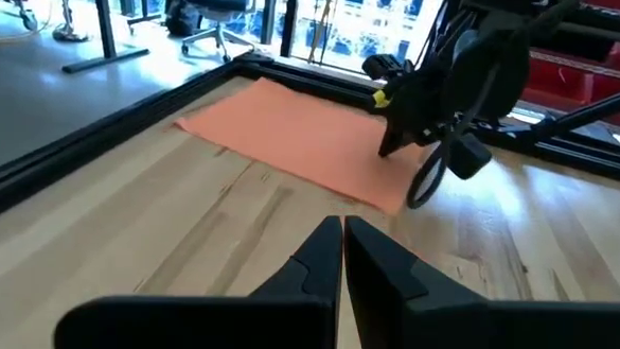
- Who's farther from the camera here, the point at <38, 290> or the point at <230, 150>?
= point at <230, 150>
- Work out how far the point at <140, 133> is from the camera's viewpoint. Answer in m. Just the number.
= 0.412
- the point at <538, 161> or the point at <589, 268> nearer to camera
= point at <589, 268>
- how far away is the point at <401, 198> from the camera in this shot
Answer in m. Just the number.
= 0.391
